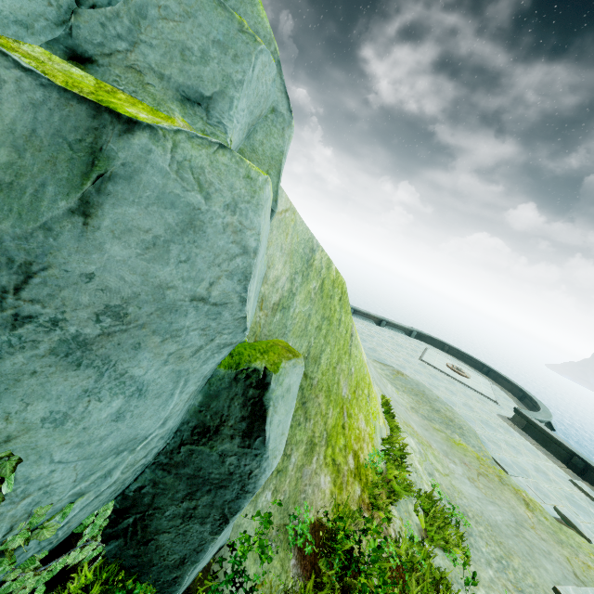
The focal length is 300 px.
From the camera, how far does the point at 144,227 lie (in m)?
1.80

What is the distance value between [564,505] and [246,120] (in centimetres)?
1710

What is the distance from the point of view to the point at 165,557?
3.10 m

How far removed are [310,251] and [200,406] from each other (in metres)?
3.17

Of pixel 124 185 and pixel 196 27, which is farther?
pixel 196 27

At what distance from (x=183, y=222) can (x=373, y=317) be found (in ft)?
88.4

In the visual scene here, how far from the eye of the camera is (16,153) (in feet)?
4.93

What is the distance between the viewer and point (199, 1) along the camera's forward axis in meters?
2.20

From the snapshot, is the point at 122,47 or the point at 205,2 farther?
the point at 205,2

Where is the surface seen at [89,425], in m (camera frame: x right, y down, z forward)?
(-1.46, 0.91, 2.10)

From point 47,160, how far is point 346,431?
553 centimetres

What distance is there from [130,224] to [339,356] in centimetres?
457

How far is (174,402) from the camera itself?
2.57 meters

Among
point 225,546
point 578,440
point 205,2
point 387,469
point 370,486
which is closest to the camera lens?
point 205,2

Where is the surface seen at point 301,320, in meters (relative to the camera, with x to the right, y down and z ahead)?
(0.07, 0.41, 5.09)

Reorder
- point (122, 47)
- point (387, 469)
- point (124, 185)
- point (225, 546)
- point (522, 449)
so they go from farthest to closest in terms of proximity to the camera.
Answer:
point (522, 449) → point (387, 469) → point (225, 546) → point (122, 47) → point (124, 185)

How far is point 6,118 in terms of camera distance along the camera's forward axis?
147 cm

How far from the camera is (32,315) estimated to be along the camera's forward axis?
1.69 meters

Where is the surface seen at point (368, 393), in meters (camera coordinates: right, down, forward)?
(1.55, 2.10, 6.50)

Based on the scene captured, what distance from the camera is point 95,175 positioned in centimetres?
159

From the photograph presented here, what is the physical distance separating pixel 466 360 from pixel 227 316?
31.7m

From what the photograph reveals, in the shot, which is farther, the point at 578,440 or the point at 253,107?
the point at 578,440

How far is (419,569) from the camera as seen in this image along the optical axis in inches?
206
